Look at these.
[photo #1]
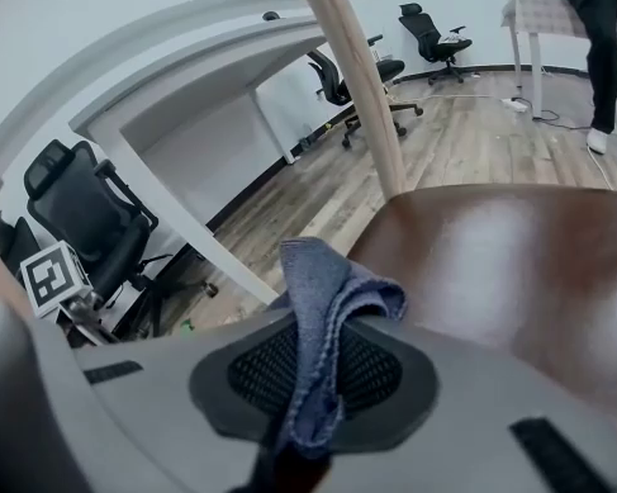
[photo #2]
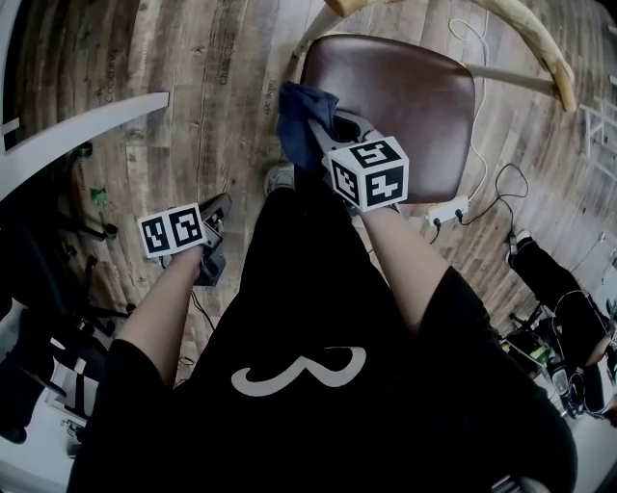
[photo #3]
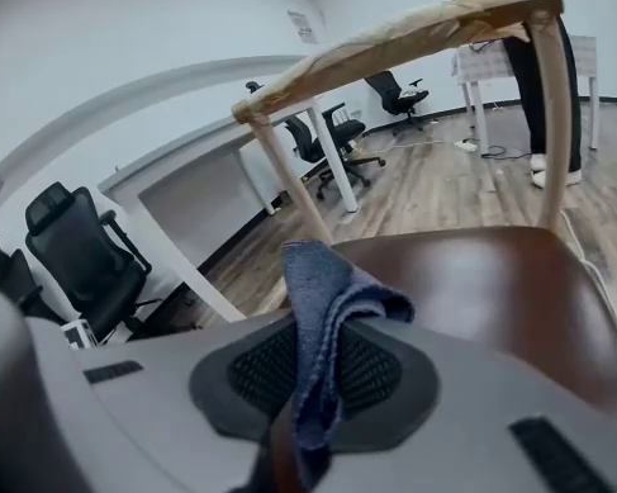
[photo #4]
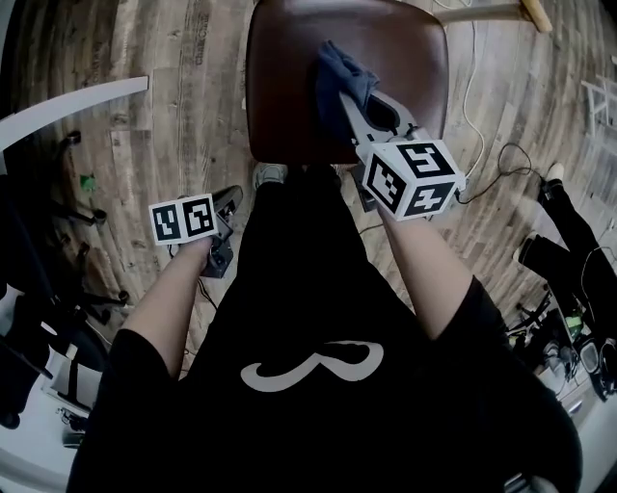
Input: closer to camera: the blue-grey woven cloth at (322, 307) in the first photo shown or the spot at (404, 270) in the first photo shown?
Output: The blue-grey woven cloth at (322, 307) in the first photo shown.
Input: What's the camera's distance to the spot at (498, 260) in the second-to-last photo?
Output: 15.6 cm.
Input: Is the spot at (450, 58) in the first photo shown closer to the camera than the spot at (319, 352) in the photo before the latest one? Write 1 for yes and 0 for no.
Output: 0
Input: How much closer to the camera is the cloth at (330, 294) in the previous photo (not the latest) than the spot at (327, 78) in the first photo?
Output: 90.5 cm.
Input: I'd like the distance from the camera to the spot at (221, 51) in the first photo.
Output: 29.1 cm.
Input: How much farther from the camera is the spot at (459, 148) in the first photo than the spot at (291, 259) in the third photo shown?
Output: 62.5 cm.
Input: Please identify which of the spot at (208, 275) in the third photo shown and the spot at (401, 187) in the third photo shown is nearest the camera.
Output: The spot at (401, 187) in the third photo shown.
